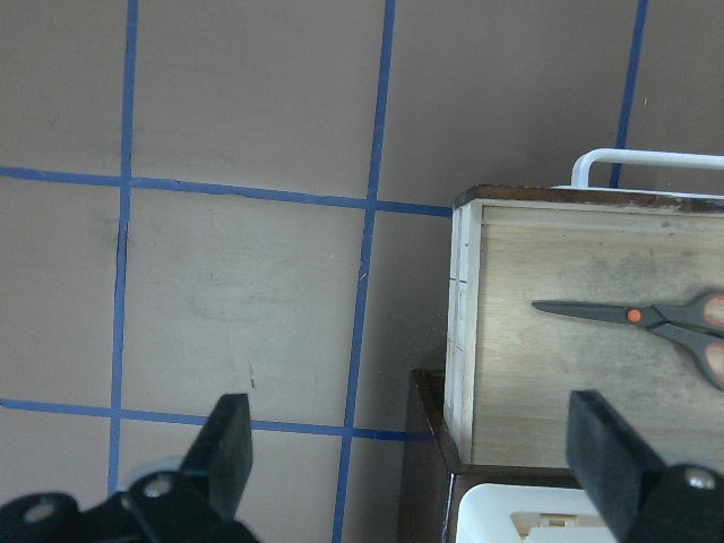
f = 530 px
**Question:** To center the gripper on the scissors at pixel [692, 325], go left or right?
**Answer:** Right.

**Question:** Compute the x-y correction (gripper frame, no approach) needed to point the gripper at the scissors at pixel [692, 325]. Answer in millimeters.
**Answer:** It's 237 millimeters to the right and 58 millimeters down.

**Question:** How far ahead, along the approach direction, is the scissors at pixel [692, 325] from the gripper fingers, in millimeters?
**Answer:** 257 millimeters along the approach axis.

